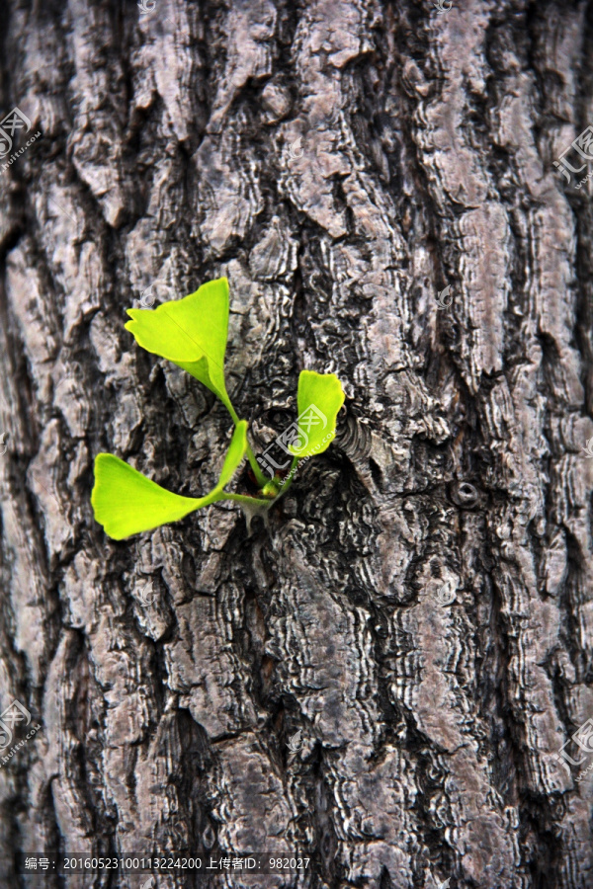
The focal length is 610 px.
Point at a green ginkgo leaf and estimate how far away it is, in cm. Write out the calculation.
Pixel: (148, 497)
Edges: (93, 509), (239, 463)
Apparent span = sqrt((239 - 93)^2 + (509 - 463)^2) = 153 px
Actual span ≈ 3.6 cm
Depth = focal length * actual span / apparent span = 610 * 3.6 / 153 = 14.4 cm
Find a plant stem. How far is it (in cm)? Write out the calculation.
Pixel: (249, 450)
Edges: (227, 397), (263, 486)
Apparent span = sqrt((263 - 227)^2 + (486 - 397)^2) = 96 px
Actual span ≈ 2.6 cm
Depth = focal length * actual span / apparent span = 610 * 2.6 / 96 = 16.5 cm
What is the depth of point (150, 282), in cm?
18.5
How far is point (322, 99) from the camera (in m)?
0.182
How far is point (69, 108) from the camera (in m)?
0.195
